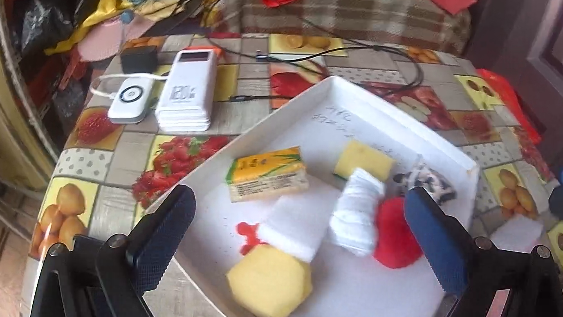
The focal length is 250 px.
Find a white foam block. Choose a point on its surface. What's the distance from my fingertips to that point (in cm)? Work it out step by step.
Where the fingertips would meet: at (299, 186), depth ≈ 13.1 cm
White foam block: at (297, 225), depth ≈ 19.4 cm
Ahead = object depth − fingertip depth = 19.4 − 13.1 = 6.3 cm
Right of the fingertips ≈ -0.2 cm
Down from the fingertips ≈ 5.0 cm
Distance = √(ahead² + right² + down²) = √(6.3² + (-0.2)² + 5.0²) = 8.0 cm
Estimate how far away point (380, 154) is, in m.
0.278
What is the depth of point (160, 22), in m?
0.570
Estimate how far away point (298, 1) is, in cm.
58.1
